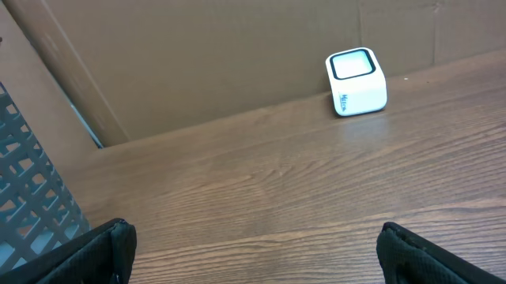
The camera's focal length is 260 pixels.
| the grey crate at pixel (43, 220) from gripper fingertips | 27.5 cm |
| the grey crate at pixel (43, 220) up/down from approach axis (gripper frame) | down: 11.3 cm |
